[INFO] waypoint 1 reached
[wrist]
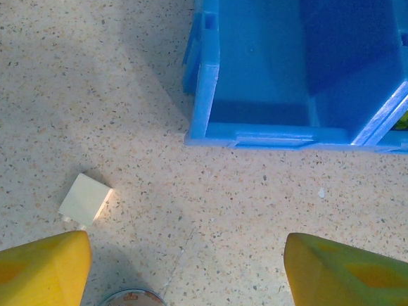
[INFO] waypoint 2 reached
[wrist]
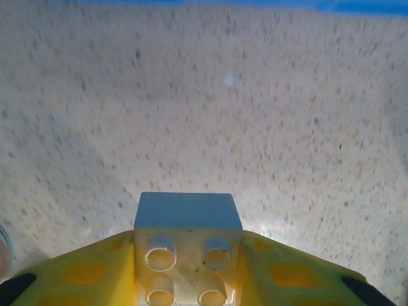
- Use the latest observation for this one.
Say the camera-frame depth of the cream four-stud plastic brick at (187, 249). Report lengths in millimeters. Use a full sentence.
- The cream four-stud plastic brick at (187, 249) sits 86 millimetres from the camera.
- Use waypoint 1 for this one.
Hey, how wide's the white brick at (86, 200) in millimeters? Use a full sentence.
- The width across the white brick at (86, 200) works out to 34 millimetres.
